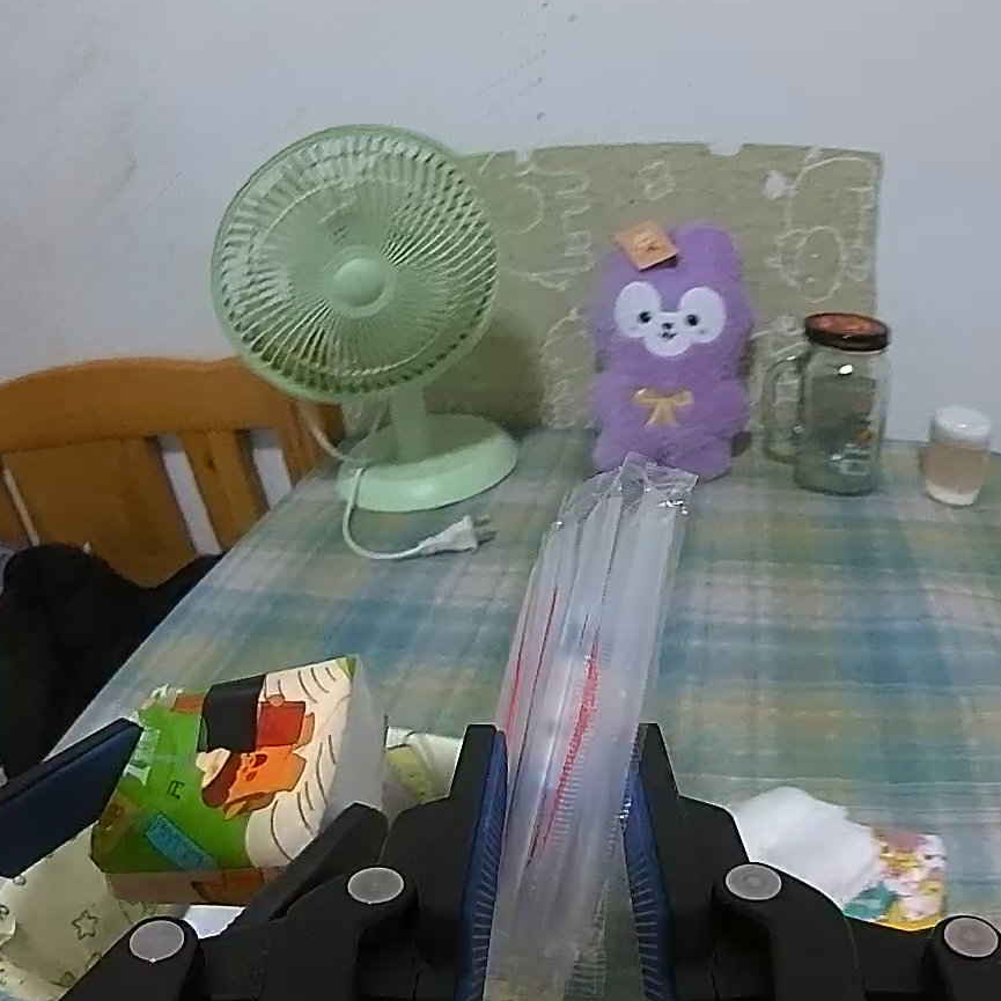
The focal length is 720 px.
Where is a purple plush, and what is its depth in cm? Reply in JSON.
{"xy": [670, 328], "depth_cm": 55.1}
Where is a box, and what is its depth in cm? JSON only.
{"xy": [233, 777], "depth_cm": 13.8}
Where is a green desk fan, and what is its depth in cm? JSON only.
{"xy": [355, 250], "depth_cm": 44.0}
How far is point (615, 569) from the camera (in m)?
0.13
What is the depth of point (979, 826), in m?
0.29
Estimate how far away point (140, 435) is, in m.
0.81
